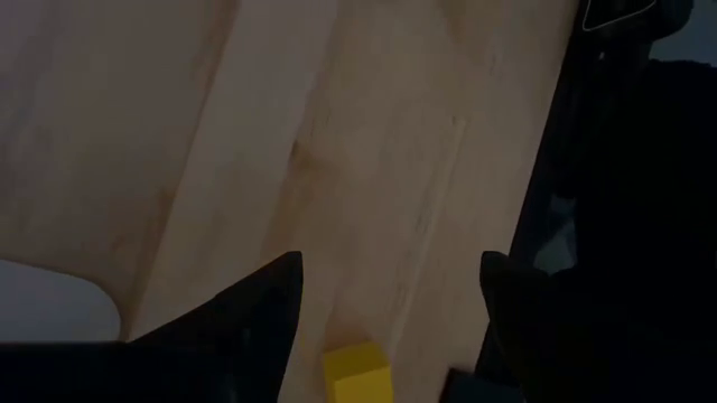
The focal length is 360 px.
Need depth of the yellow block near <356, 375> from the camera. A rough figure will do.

0.17 m

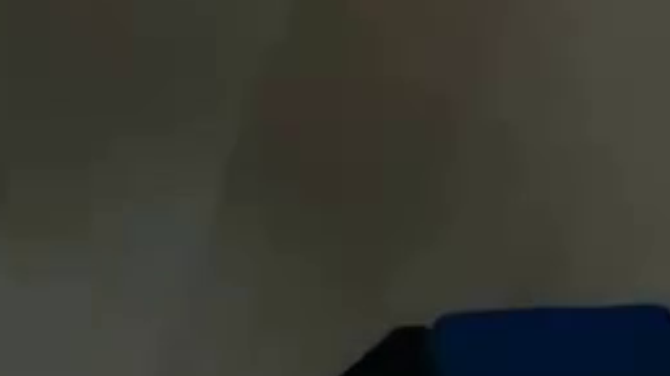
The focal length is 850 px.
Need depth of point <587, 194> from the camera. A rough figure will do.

0.12 m

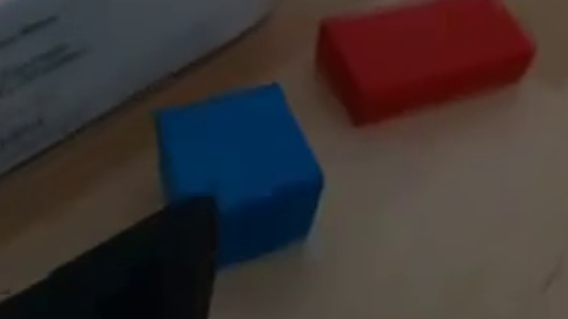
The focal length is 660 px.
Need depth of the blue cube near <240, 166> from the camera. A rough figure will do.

0.15 m

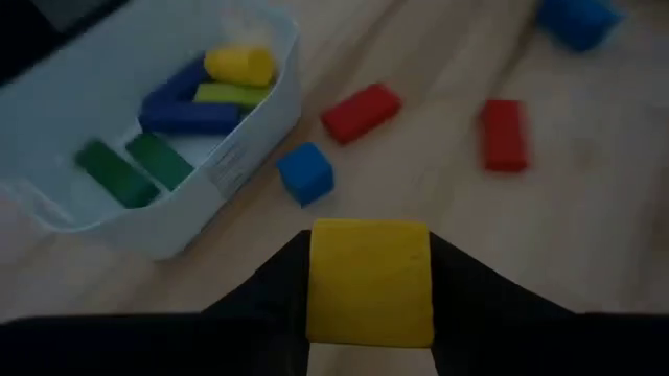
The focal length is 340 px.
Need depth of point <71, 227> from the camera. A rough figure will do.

0.19 m

